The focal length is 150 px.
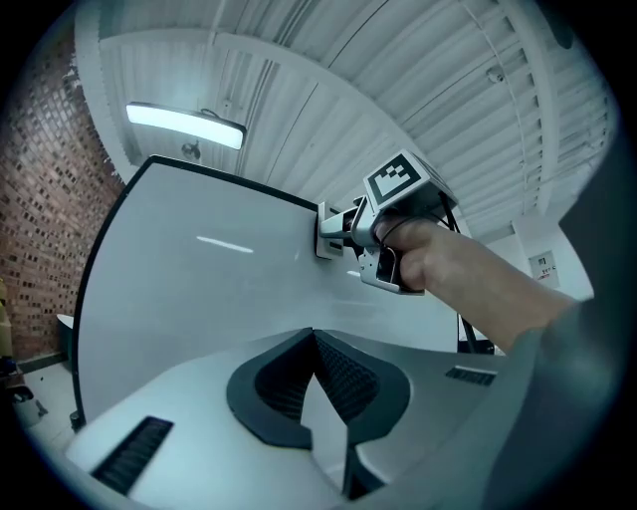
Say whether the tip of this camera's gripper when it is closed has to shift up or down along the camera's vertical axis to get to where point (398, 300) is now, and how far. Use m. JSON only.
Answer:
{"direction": "down", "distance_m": 0.098}

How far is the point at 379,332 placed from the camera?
0.315 meters

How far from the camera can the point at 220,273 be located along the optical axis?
222 mm

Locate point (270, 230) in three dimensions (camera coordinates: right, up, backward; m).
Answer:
(-0.087, 0.035, -0.290)

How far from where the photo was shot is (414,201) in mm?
141

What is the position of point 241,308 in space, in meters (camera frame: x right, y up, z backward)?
(-0.109, -0.090, -0.204)

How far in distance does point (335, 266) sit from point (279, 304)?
0.149 m

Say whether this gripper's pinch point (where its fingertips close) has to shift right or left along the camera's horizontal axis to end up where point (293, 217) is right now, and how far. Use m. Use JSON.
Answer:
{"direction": "left", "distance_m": 0.054}

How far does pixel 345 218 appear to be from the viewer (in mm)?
214

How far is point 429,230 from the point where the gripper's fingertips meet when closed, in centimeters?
12.6

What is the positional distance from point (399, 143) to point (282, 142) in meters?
1.093

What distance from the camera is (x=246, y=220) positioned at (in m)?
0.274

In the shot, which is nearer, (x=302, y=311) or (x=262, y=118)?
(x=302, y=311)

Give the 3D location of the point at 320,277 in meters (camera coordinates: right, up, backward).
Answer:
(0.014, -0.060, -0.306)

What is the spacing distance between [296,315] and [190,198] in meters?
0.299

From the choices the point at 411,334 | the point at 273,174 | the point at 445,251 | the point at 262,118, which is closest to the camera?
the point at 445,251

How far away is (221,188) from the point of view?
0.885ft

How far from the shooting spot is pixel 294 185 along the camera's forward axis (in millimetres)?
1875

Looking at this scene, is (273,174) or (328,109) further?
(273,174)

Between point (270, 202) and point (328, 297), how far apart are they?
0.235 metres

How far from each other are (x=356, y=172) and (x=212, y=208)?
5.511 feet

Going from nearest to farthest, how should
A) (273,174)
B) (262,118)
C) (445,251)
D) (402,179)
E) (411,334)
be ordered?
(445,251) < (402,179) < (411,334) < (262,118) < (273,174)

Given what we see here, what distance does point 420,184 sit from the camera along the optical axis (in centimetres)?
11.8

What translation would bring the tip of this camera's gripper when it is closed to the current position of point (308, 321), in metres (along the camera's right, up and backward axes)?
(-0.019, -0.082, -0.152)

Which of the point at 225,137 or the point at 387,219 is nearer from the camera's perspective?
the point at 387,219

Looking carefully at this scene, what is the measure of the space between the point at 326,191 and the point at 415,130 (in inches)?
48.29

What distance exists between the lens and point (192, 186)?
0.242 meters
